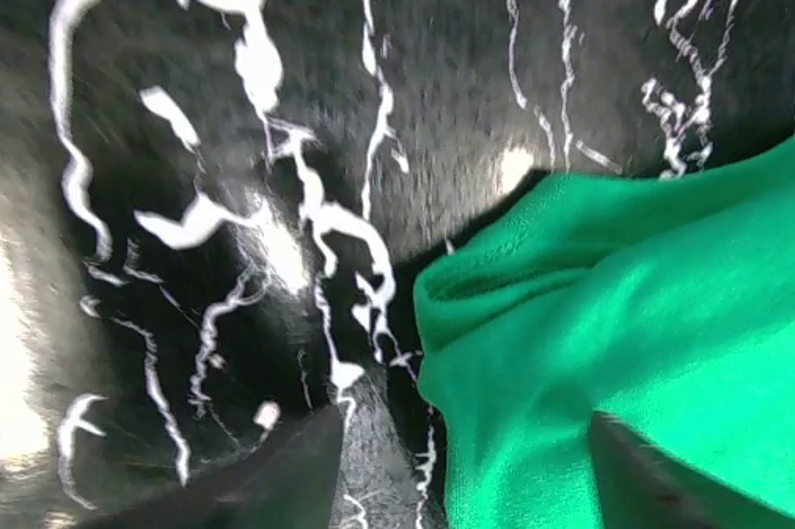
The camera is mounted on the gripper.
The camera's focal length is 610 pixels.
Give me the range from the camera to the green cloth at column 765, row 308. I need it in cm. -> 14.9
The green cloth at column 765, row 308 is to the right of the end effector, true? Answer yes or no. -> yes
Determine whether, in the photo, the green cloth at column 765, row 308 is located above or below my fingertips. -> above
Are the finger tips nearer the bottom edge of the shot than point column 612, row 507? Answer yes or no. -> no
